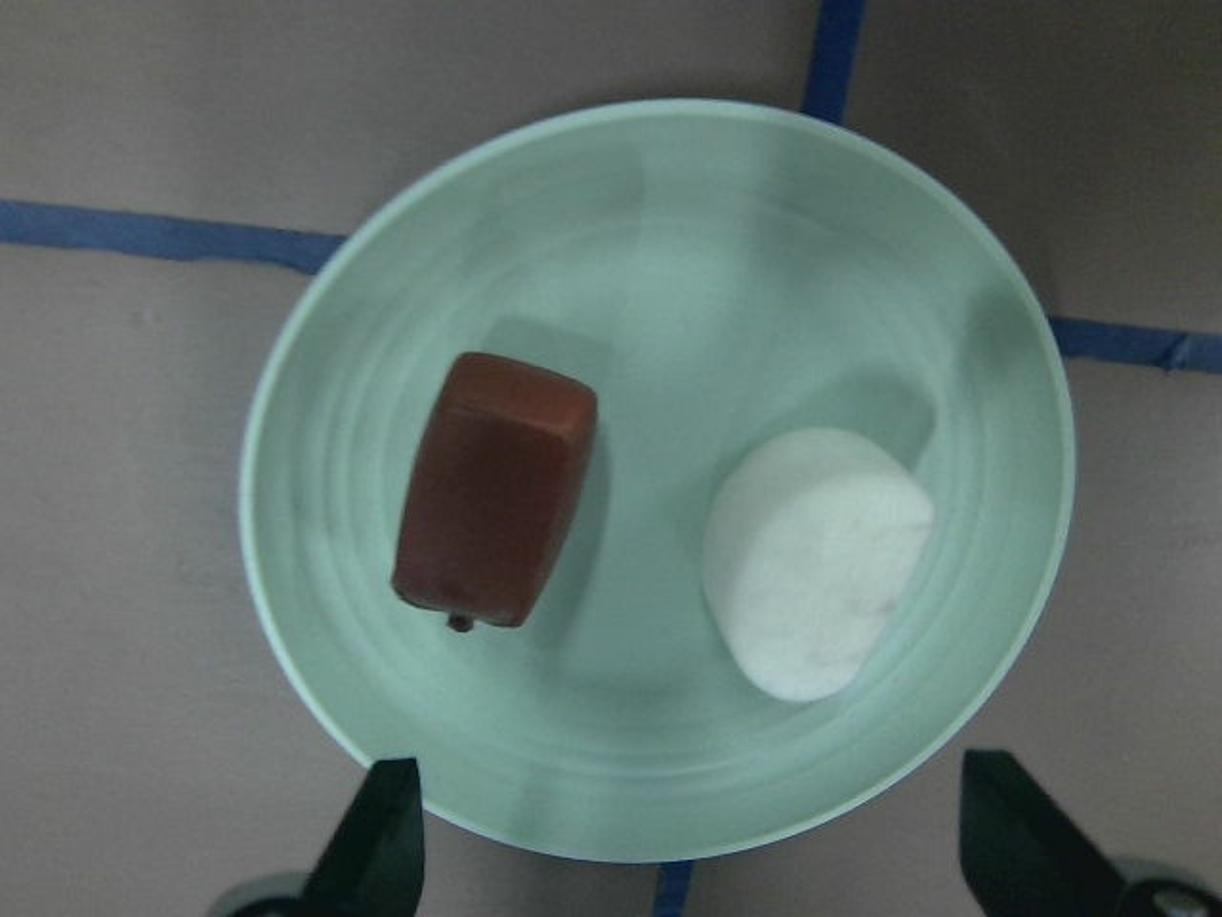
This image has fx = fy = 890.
I'm wondering whether the pale green plate seen at x=749, y=276 is less wide than 300 mm. Reply YES or NO.
YES
